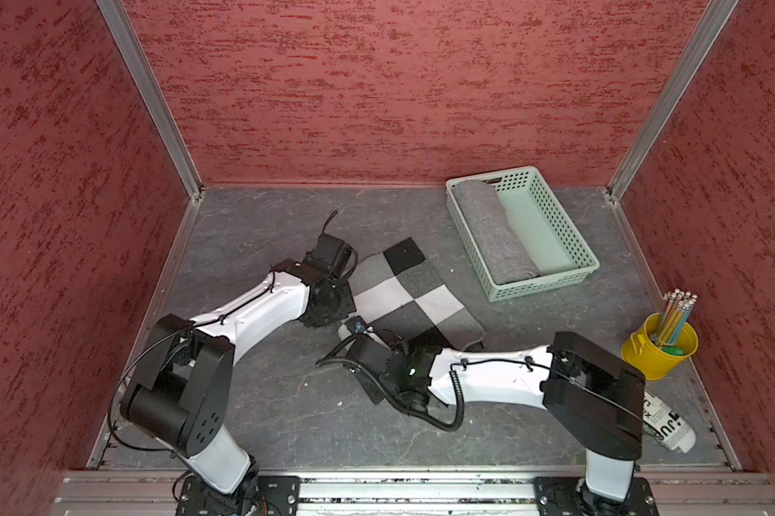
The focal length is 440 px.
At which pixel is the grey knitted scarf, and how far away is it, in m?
(482, 203), 1.088 m
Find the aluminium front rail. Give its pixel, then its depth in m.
(149, 501), 0.769 m
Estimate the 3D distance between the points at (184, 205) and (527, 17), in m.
0.988
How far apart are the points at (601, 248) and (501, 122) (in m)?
0.405
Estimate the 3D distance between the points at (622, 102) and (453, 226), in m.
0.502
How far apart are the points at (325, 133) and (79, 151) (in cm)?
52.6
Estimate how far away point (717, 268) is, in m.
0.899
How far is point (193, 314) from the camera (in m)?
0.984
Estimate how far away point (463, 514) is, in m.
0.747
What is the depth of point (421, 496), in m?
0.771
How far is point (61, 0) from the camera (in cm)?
76.1
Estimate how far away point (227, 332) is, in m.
0.494
